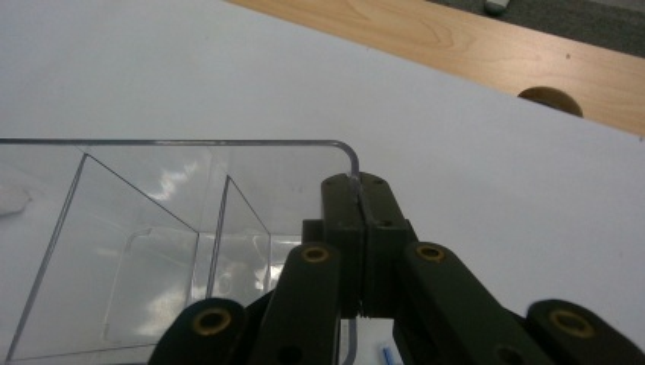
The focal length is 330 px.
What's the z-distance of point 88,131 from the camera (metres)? 0.256 m
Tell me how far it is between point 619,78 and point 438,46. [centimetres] 14.1 cm
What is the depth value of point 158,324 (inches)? 7.4 in
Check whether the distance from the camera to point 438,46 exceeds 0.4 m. no
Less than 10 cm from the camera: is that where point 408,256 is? yes
